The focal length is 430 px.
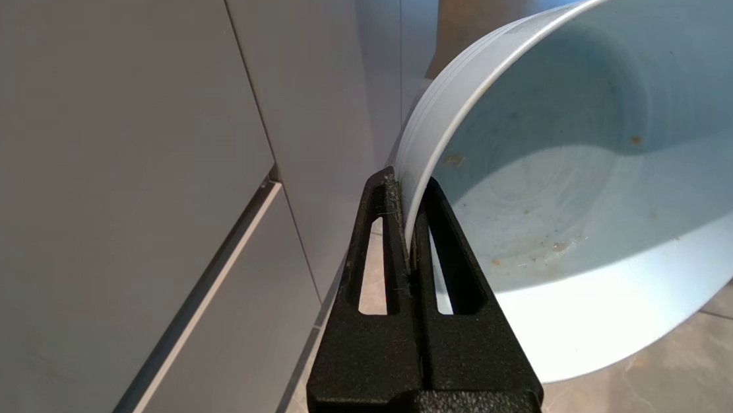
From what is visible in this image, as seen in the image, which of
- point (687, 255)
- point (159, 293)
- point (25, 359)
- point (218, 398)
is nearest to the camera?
point (687, 255)

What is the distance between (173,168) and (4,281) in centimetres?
13.1

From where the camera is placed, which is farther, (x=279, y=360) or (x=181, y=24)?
(x=279, y=360)

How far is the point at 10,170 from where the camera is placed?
235mm

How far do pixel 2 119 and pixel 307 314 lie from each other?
1.648ft

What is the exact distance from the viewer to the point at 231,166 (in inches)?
15.79

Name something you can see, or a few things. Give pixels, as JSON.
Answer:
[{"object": "dish", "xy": [594, 179]}]

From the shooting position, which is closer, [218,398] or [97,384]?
[97,384]

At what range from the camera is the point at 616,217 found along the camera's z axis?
0.20 m

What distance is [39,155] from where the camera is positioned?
0.25m

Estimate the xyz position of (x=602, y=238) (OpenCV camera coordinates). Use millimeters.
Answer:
(113, 16, 206)

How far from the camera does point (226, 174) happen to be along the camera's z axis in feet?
1.31

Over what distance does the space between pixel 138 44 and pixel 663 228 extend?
0.33 m

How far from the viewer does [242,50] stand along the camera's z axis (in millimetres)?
381

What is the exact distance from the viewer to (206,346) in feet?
1.40

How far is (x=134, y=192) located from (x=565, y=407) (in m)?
0.66

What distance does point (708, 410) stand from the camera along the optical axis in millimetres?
639

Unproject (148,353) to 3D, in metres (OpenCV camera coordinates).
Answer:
(-0.182, 0.122, 0.354)
